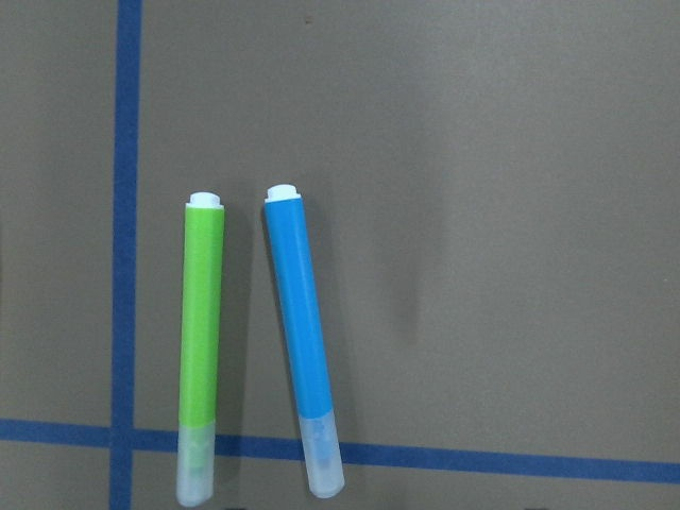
Say the depth of the surface at 330,327. (in cm)
Answer: approx. 21.5 centimeters
In the actual world, the surface at 330,327 is how far from the surface at 107,270? (in cm)
Answer: approx. 10.0 centimeters
I want to know how far the surface at 507,148 is from the surface at 78,431. (in cm)
Answer: approx. 22.6 centimeters
Distance, the surface at 70,442 to the surface at 35,257? (in cm)
Answer: approx. 8.4 centimeters
From where this photo was taken, how far away is the surface at 543,428? (in cm)
Answer: approx. 22.0 centimeters
Judge whether the surface at 35,257 lies more than 32 centimeters away from the camera.
Answer: no
If I'm looking through this camera, how far away is the surface at 507,148? (in cm)
Answer: approx. 20.8 centimeters
